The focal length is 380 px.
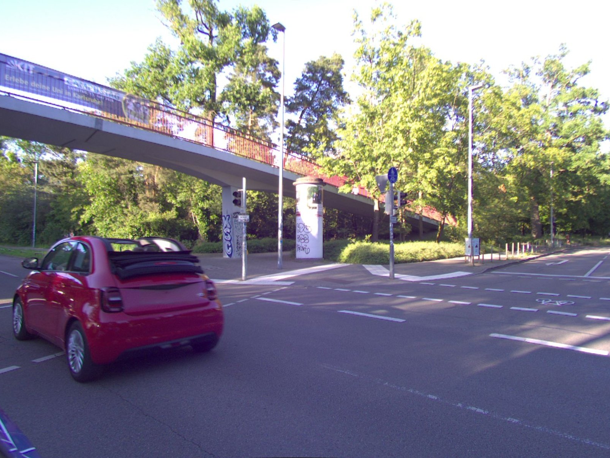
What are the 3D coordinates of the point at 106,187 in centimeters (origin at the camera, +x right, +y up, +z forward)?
(-1494, 305, 2834)

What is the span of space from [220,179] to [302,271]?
299 inches

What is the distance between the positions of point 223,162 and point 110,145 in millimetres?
5208

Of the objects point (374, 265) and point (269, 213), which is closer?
point (374, 265)

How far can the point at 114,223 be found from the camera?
28.4 m

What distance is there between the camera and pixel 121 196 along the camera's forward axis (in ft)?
111

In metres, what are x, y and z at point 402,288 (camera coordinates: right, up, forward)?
(2.97, -1.77, 11.67)

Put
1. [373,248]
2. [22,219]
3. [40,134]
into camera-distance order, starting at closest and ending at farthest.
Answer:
1. [40,134]
2. [373,248]
3. [22,219]

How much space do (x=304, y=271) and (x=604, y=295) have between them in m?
9.46

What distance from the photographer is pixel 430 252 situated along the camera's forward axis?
21.2 m

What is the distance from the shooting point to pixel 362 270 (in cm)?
1591

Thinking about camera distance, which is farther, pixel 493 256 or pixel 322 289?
pixel 493 256

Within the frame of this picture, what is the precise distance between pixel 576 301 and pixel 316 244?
11.2 metres

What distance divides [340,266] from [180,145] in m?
8.78

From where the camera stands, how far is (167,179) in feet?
92.6

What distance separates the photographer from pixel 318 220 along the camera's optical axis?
61.4ft

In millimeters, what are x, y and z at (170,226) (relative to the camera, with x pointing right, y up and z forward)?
(-10331, 146, 29053)

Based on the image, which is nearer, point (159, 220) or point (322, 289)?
point (322, 289)

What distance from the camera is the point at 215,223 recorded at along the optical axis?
32.8m

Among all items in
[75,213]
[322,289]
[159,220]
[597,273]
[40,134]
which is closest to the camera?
[322,289]

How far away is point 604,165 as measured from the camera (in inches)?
1577

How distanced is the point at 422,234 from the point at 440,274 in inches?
729

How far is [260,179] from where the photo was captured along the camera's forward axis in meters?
21.4
